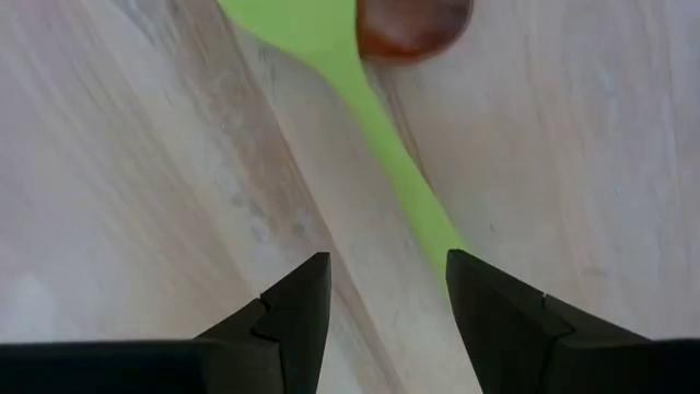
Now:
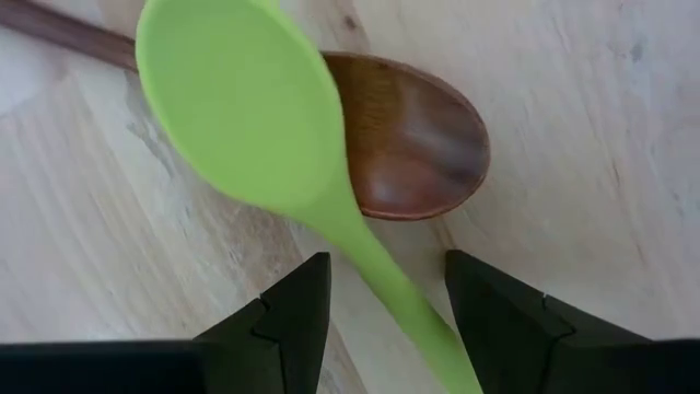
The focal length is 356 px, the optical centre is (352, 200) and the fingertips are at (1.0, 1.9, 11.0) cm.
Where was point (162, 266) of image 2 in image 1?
[150, 139]
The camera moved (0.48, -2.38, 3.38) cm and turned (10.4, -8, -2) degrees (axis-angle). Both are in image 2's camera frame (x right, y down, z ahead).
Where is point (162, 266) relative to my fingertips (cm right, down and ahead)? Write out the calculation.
Match in image 1: (150, 139)
Lens distortion: small
Corrected for the turn = (150, 139) rotated by (-10.4, 8, 2) degrees = (215, 200)
Parallax in y = 200 − 266 = -66 px
Pixels from centre = 200 − 200 = 0 px
Depth = (focal length × move down − pixels from centre × move ahead) / parallax = (356 × (-2.38) − 0 × 3.38) / (-66) = (-847.28 − 0) / (-66) = -847.28 / (-66) = 12.8 cm
Right of the camera = (x − centre x) × depth / focal length = (162 − 352) × 12.8 / 356 = -6.8 cm
Down from the camera = (y − centre y) × depth / focal length = (266 − 200) × 12.8 / 356 = 2.4 cm
From the fingertips = (right, down, depth) − fingertips = (-6.8, 2.4, 12.8) − (1.0, 1.9, 11.0) = (-7.8, 0.5, 1.8) cm
Between the fingers? no
